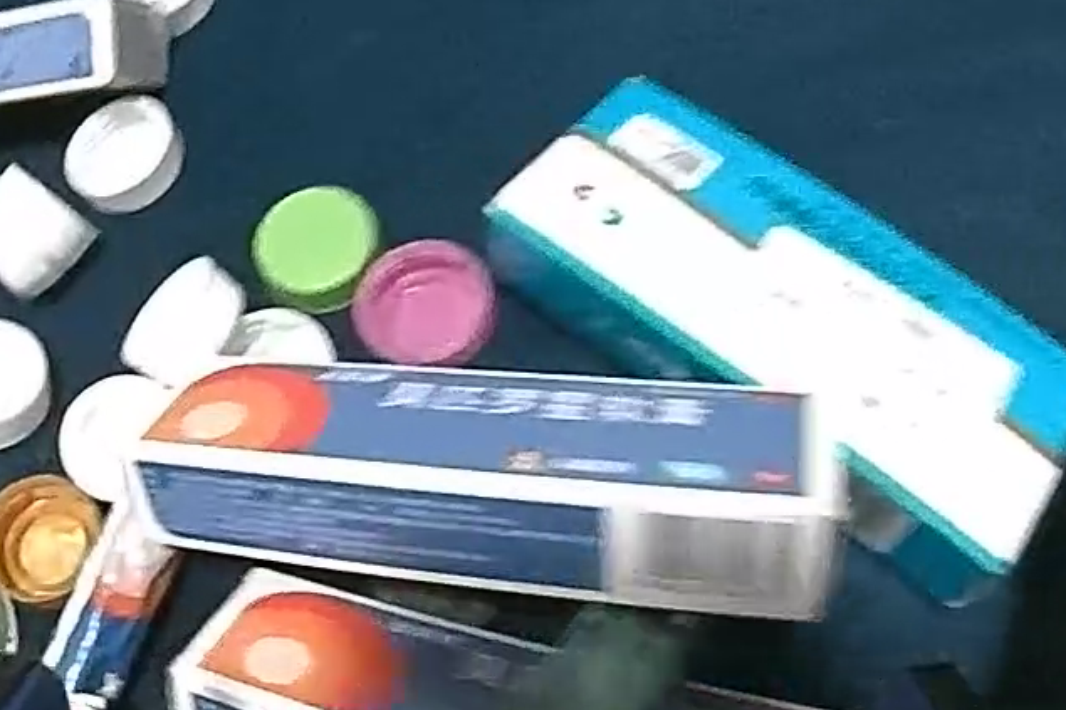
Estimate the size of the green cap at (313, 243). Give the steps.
True span ~ 3.1 cm
Edge pixels: (282, 302), (343, 188)
Apparent span = sqrt((343 - 282)**2 + (302 - 188)**2) = 129 px
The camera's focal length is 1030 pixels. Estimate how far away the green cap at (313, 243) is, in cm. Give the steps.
Distance = focal length * true span / apparent span = 1030 * 3.1 / 129 = 24.8 cm
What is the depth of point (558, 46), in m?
0.262
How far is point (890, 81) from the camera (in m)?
0.248
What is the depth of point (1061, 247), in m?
0.226
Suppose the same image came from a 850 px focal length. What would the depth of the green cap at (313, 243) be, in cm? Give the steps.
Distance = focal length * true span / apparent span = 850 * 3.1 / 129 = 20.4 cm
